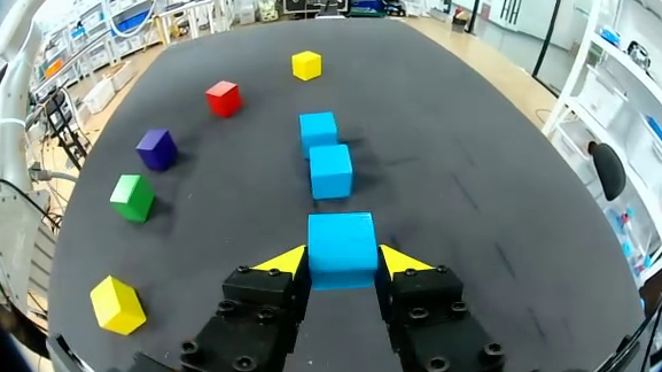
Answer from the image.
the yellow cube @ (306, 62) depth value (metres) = 0.303
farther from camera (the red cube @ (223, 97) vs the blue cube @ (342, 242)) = red cube
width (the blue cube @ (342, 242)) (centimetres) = 2.9
